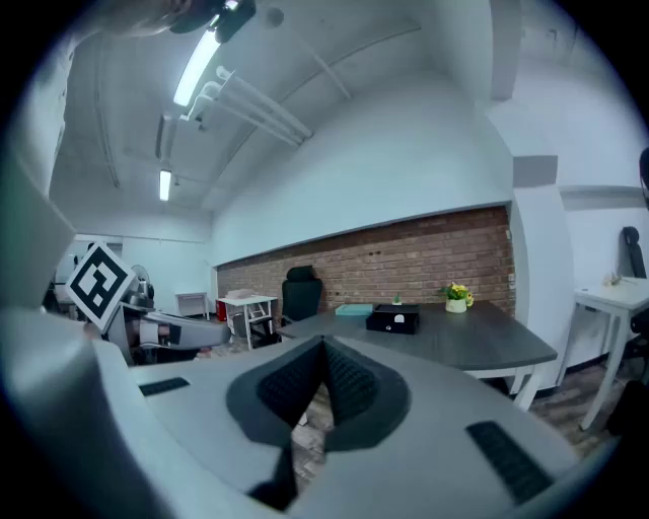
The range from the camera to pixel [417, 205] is 1.00 meters.
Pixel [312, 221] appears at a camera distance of 1.58 meters.
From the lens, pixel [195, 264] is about 3.49 meters away.
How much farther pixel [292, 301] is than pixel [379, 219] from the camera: 0.44 meters.
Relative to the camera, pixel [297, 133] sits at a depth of 1.72 meters.
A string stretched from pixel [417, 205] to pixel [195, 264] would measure 4.99 meters.
